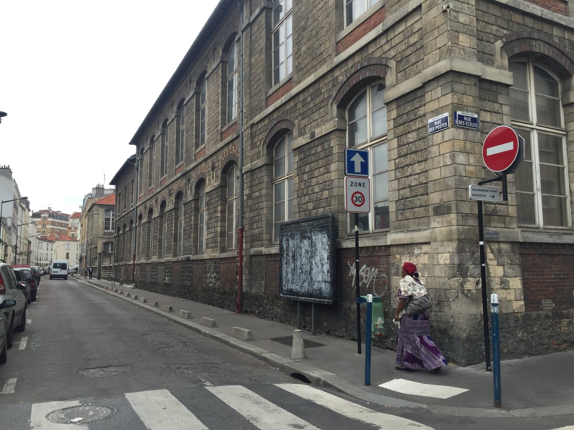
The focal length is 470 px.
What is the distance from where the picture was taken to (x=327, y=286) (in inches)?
401

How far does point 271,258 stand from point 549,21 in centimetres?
855

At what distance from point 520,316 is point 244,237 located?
919cm

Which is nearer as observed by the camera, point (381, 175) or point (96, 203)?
point (381, 175)

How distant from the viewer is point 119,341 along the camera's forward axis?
10.1 meters

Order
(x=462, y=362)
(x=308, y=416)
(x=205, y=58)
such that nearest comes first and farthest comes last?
(x=308, y=416)
(x=462, y=362)
(x=205, y=58)

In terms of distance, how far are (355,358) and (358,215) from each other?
3.31 meters

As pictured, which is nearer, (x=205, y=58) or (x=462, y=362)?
(x=462, y=362)

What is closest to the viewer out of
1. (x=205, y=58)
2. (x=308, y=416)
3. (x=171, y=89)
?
(x=308, y=416)

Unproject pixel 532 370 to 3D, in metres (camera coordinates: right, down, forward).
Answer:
(3.57, 2.26, 6.81)

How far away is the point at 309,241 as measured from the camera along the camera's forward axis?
432 inches

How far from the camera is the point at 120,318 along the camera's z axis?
562 inches

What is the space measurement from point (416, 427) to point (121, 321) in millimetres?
10828

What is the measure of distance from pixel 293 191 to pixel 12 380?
24.8 ft

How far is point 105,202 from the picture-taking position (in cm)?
6103

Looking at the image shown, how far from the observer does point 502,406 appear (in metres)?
5.36

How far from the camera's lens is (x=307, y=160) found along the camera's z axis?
1169 cm

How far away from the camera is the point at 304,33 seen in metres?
12.3

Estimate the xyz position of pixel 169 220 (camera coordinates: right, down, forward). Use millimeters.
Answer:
(-6253, 267, 24969)

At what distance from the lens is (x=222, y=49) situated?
18531 millimetres

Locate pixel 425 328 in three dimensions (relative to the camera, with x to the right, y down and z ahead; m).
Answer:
(2.04, 1.68, 6.92)

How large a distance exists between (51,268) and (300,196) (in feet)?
183

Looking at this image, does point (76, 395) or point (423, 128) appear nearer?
point (76, 395)
